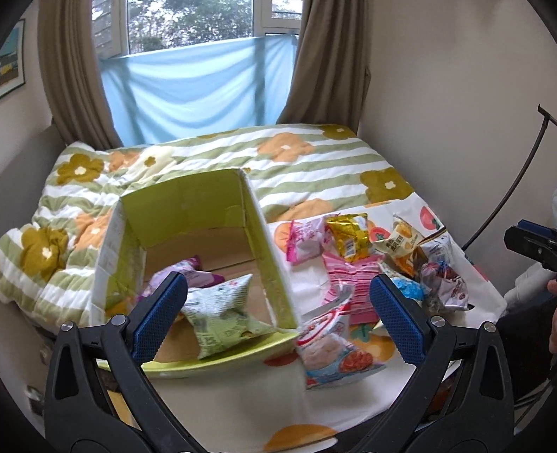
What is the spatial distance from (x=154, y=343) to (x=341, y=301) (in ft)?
0.885

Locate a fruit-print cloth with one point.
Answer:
(314, 413)

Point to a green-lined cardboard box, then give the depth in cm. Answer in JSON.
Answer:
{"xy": [195, 222], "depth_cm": 42.2}

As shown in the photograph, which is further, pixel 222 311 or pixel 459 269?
pixel 459 269

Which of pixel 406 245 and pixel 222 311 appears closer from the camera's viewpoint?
pixel 222 311

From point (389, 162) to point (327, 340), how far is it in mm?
1256

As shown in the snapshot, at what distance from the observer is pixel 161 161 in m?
0.955

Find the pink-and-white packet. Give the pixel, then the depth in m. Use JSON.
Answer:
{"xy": [362, 283], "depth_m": 0.306}

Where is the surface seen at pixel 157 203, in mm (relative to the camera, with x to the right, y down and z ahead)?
(-233, -41, 368)

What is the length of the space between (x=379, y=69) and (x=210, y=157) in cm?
118.4

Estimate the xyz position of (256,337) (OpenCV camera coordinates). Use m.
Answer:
(-0.030, 0.152, 0.267)

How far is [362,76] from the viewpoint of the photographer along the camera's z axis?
3.664 ft

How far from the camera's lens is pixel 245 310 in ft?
0.857

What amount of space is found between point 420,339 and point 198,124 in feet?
4.873

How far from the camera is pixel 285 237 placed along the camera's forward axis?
444 millimetres

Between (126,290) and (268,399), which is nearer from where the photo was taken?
(268,399)

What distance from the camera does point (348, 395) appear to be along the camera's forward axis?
0.761ft

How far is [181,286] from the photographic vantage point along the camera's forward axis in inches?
4.10

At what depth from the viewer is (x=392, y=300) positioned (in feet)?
0.295

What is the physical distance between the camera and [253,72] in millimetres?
1172
